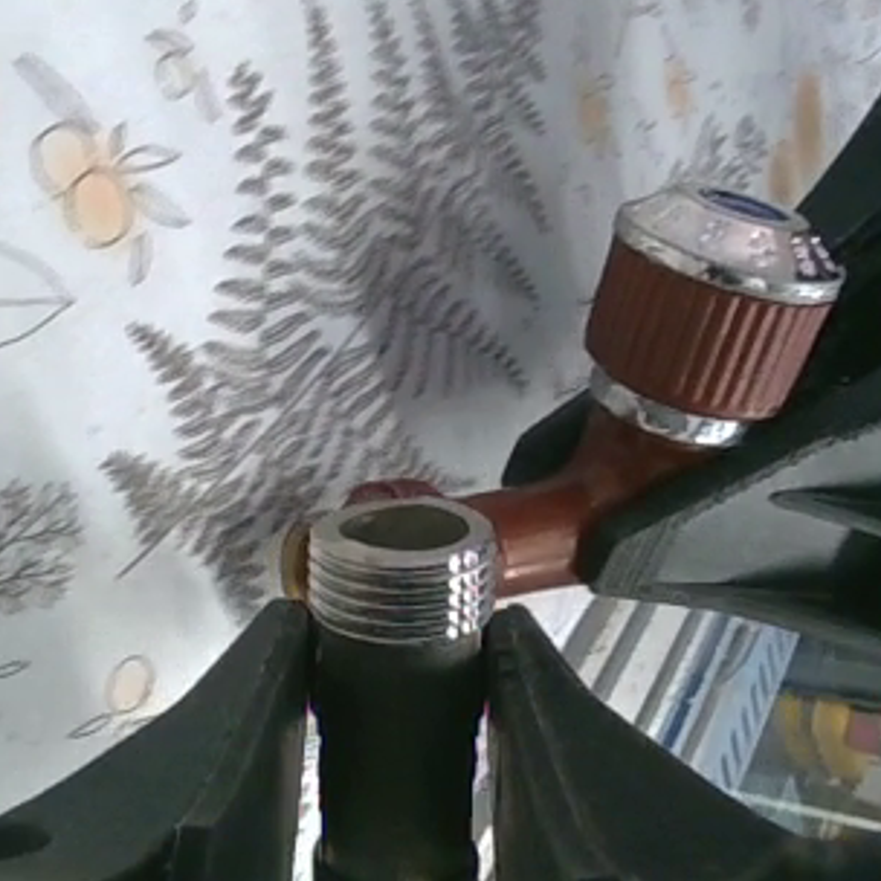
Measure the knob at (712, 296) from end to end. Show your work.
Actual size: about 4.0 cm
Edges: (667, 434), (746, 198)
Size in the image = sqrt((746 - 667)^2 + (434 - 198)^2) = 249 px
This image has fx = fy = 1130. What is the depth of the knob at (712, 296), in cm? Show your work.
Distance = focal length * actual size / size in the image = 1130 * 4.0 / 249 = 18.2 cm
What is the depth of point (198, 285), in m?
0.167
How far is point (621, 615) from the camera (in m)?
0.308
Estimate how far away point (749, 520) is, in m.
0.199
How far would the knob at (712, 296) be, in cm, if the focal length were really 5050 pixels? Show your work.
Distance = focal length * actual size / size in the image = 5050 * 4.0 / 249 = 81.1 cm
